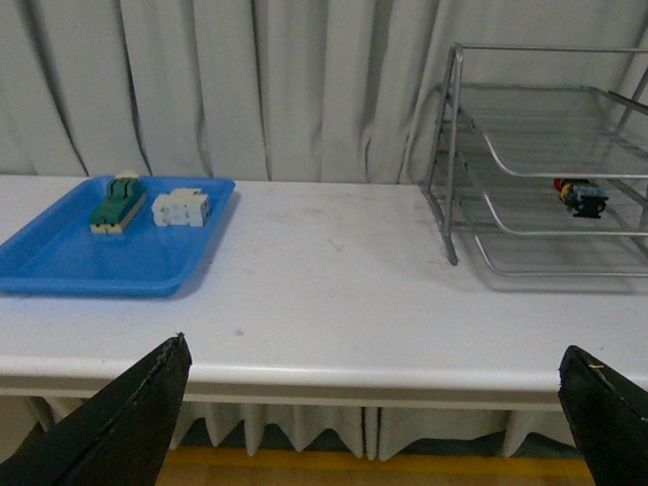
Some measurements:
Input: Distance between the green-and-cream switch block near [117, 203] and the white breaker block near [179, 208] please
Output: 102 millimeters.
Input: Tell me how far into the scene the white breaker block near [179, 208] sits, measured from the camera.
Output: 679 millimeters.
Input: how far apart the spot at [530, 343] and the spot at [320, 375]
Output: 228 millimeters.
